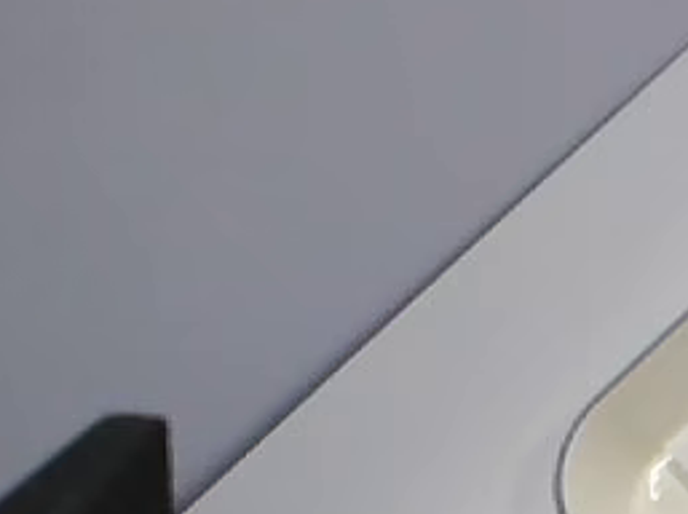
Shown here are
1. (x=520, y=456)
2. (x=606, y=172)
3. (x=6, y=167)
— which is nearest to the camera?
(x=6, y=167)

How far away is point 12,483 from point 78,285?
7.6cm

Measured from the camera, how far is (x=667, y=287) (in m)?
0.396

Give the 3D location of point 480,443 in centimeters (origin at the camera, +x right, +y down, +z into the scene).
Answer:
(4.2, 5.8, 40.6)

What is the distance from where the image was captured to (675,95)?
0.438 metres

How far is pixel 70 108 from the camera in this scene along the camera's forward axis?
365 mm

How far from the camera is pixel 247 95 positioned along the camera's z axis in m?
0.386

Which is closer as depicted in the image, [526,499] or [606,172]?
[526,499]

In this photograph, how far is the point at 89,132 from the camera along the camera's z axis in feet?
1.220

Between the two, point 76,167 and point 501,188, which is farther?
point 501,188

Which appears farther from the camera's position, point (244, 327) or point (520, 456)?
point (244, 327)

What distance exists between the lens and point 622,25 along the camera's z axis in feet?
1.413

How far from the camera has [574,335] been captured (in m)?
0.407

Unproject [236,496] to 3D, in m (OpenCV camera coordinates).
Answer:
(-0.036, 0.082, 0.458)

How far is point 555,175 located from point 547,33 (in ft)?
0.182

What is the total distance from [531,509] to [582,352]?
5.2cm

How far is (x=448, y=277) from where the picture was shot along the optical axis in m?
0.456

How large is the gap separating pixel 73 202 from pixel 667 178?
0.186 metres

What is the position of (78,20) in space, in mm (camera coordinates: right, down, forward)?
(-69, -62, 351)

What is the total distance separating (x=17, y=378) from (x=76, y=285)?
0.036 metres

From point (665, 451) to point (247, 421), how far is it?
0.160 metres

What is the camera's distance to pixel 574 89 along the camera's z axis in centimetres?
43.8

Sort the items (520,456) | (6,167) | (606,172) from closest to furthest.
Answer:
(6,167) < (520,456) < (606,172)
